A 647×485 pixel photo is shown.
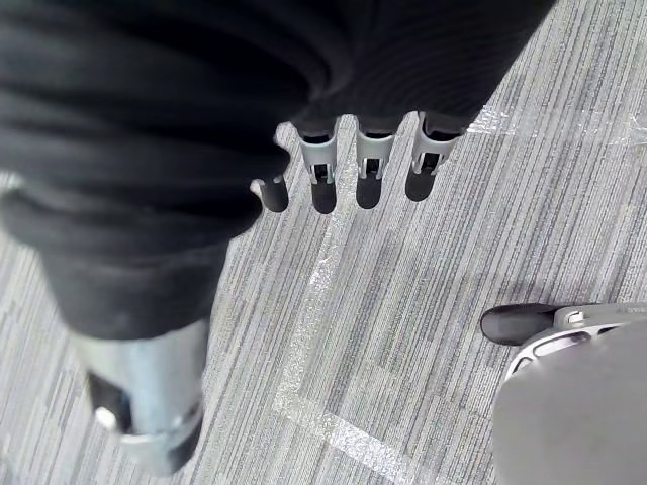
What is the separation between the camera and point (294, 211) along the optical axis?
2.122ft

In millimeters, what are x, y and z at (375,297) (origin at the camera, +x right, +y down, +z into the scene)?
(115, 82, 583)

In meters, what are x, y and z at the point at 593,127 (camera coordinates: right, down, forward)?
(0.459, -0.209, 0.496)

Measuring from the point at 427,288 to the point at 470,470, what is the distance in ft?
1.016

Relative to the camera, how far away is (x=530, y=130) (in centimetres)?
52.4

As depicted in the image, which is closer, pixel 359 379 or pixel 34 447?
pixel 359 379

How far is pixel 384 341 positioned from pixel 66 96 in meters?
0.585

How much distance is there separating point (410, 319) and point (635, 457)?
47.1 cm

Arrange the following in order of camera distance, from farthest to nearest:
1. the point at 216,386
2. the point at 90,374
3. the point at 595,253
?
the point at 216,386 > the point at 595,253 > the point at 90,374

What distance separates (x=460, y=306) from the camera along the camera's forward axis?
0.538 m

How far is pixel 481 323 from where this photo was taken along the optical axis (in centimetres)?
51.6

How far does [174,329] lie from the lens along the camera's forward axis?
6.7 cm

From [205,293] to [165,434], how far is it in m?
0.035

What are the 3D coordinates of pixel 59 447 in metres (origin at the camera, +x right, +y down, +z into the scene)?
(-0.668, 0.503, 0.782)

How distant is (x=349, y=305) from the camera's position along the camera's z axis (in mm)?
597

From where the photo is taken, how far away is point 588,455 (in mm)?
110

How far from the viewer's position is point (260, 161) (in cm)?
6.1

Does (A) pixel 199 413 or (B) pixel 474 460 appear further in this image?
(B) pixel 474 460

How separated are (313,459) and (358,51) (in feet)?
2.284

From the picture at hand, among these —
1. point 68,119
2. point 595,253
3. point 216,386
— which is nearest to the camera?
point 68,119

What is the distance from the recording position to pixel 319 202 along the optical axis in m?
0.178

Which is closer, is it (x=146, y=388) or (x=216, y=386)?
(x=146, y=388)
